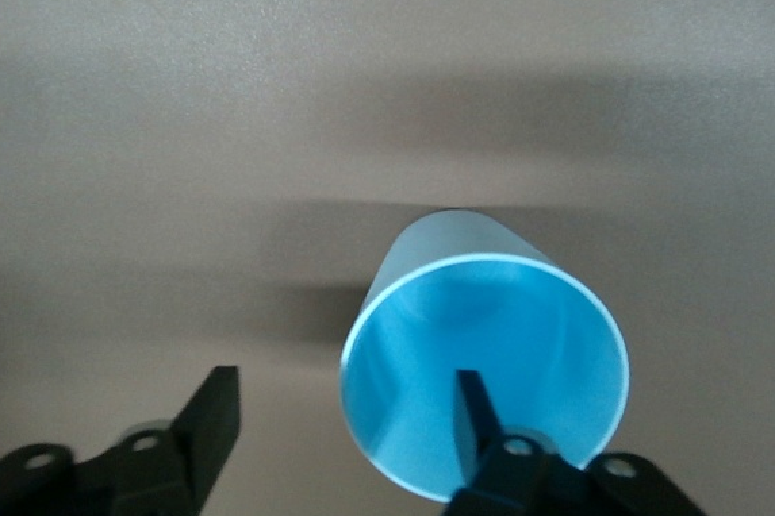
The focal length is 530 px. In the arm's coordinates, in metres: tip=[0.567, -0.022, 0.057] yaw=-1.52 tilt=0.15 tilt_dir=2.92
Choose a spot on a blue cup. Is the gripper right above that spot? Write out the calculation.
Blue cup: pixel (463, 295)
Spot straight below the gripper: (360, 322)
Offset right in the picture ≈ 0.044 m
Offset up in the picture ≈ 0.014 m
Picture right, in the arm's axes = (cos(yaw), sin(yaw)) = (cos(-1.52), sin(-1.52)) = (0.051, -0.999)
Picture up, in the arm's axes = (-sin(yaw), cos(yaw)) = (0.999, 0.051)
Move = offset right × picture right + offset up × picture up = 0.044 × (0.051, -0.999) + 0.014 × (0.999, 0.051) = (0.016, -0.043) m
Goal = tip + move = (0.567, -0.022) + (0.016, -0.043) = (0.583, -0.065) m
Distance to move = √(0.016² + (-0.043)²) = 0.046 m
Lined up (within 0.02 m)? 0.046 ≥ 0.02, so no
